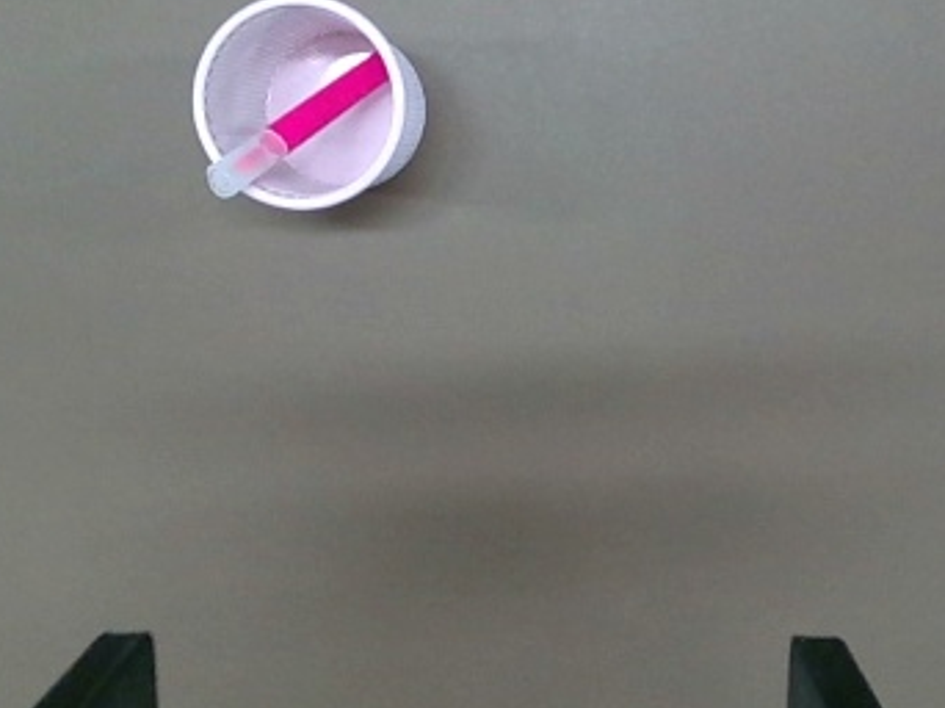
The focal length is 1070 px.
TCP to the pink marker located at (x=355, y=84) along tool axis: 0.341m
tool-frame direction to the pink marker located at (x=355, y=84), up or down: up
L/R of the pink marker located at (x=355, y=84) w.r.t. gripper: left
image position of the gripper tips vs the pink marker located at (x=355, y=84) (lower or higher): lower
